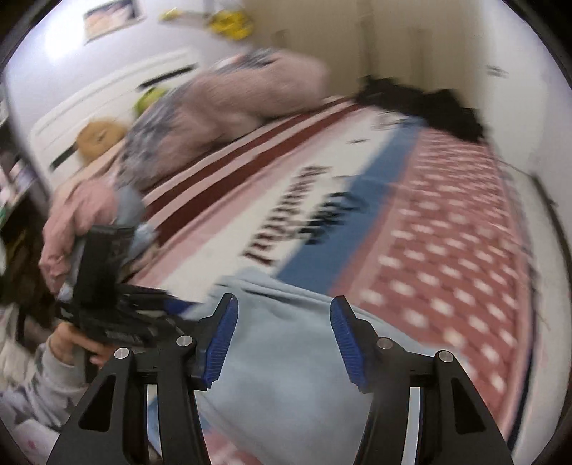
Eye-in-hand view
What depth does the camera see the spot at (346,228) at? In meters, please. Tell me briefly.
Estimated at 0.334 meters.
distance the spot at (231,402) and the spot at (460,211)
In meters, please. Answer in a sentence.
I get 0.457 meters.
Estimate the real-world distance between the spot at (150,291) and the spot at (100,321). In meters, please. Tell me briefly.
Looks like 0.110 meters.
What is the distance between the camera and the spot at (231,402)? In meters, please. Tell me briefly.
Roughly 0.182 meters.
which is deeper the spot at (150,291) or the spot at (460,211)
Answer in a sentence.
The spot at (460,211) is more distant.
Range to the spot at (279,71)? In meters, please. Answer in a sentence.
I'd say 0.687 meters.
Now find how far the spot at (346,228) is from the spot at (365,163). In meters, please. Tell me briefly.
Straight line: 0.226 meters.
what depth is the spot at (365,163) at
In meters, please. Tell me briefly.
Estimated at 0.461 meters.
